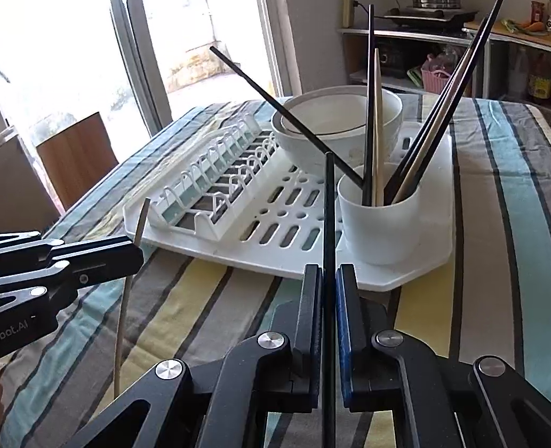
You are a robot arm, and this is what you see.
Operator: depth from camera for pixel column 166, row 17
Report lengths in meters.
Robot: 1.878 meters.
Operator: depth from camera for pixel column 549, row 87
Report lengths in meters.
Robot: 0.956 meters.
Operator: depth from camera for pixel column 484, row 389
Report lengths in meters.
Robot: 0.056 meters.
